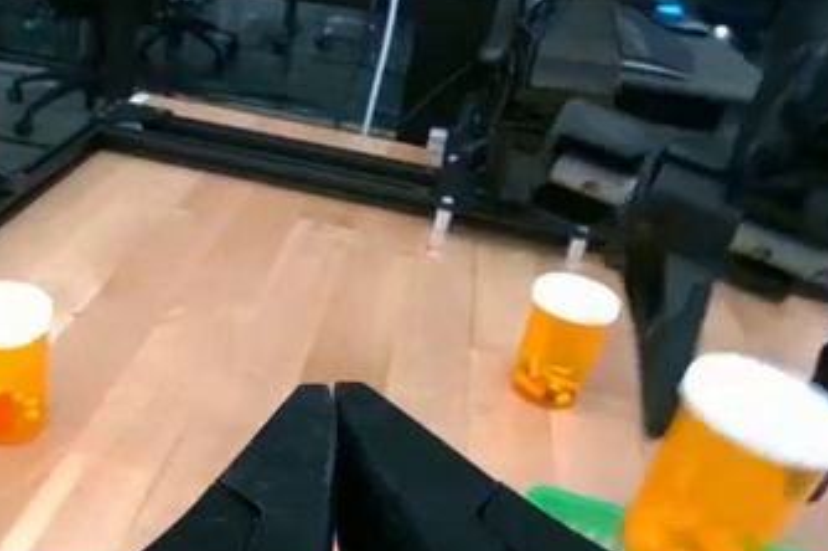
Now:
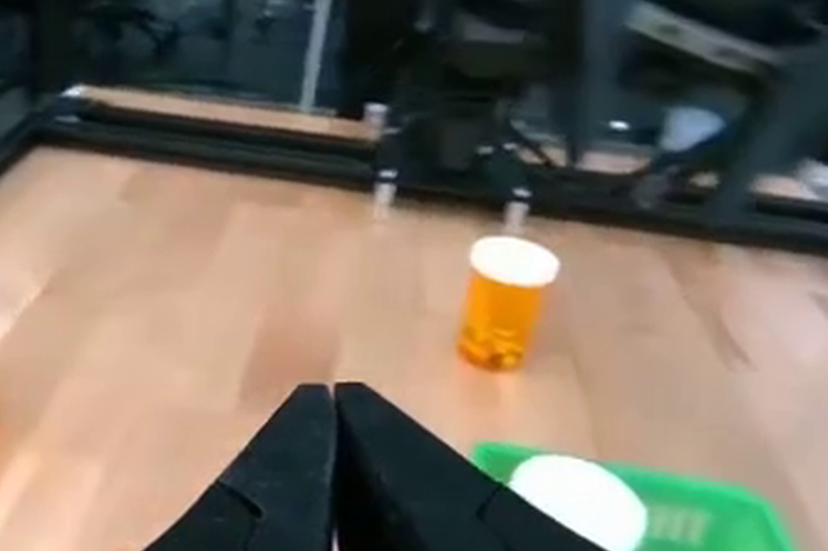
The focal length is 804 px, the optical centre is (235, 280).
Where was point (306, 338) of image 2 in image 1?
[358, 360]
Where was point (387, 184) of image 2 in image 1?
[446, 212]
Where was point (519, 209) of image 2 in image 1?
[580, 246]
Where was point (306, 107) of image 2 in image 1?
[366, 128]
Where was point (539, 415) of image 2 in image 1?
[592, 457]
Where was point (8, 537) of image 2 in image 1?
[52, 535]
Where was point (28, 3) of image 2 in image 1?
[95, 8]
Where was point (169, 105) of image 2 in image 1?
[232, 118]
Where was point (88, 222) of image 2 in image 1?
[146, 228]
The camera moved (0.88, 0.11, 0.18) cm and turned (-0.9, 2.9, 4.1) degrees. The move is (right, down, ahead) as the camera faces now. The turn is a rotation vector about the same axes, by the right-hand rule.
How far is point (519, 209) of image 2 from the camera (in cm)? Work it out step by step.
In image 1: (580, 246)
Lens distortion: small
With the camera's turn undone = (580, 246) rotated by (0.9, -2.9, -4.1) degrees = (529, 211)
Disparity in x = 529 - 519 = 10 px
Pixels from centre = 529 - 235 = 294 px
Depth = (focal length * move right - pixels from centre * move ahead) / disparity = (804 * 0.88 - 294 * 0.18) / 10 = (707.52 - 52.92) / 10 = 654.6 / 10 = 65.5 cm
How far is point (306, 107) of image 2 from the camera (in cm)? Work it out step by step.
In image 1: (366, 128)
Lens distortion: small
With the camera's turn undone = (366, 128) rotated by (0.9, -2.9, -4.1) degrees = (313, 108)
Disparity in x = 313 - 306 = 7 px, too small to triangulate
Depth: about 103.9 cm
